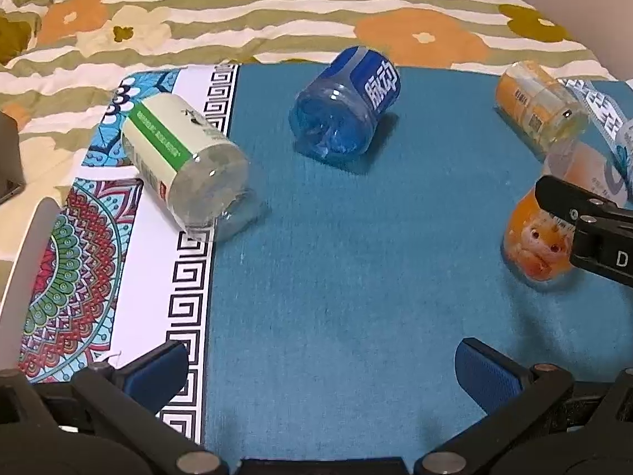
Which direction, left or right as seen by the camera, moves the blue cup @ (349, 110) horizontally farther from the yellow cup @ (539, 110)?
(A) right (B) left
B
Asked which side of the orange cup @ (539, 235) the green-labelled cup @ (184, 159) is on, which answer would be the truth, left or right?
(A) left (B) right
A
After rotating the frame by 180°, which direction from the green-labelled cup @ (184, 159), left or right, would you look to find the yellow cup @ (539, 110)?
(A) left (B) right
A
If objects are stored in an array ordered by image column, with index 0 at the left, which gets the last index: the orange cup @ (539, 235) or the blue cup @ (349, 110)?
(A) the blue cup (B) the orange cup
B
Cropping in from just one edge, from which edge, bottom or top, would the orange cup @ (539, 235) survive longer than the green-labelled cup @ (184, 159)?
(A) top (B) bottom
A
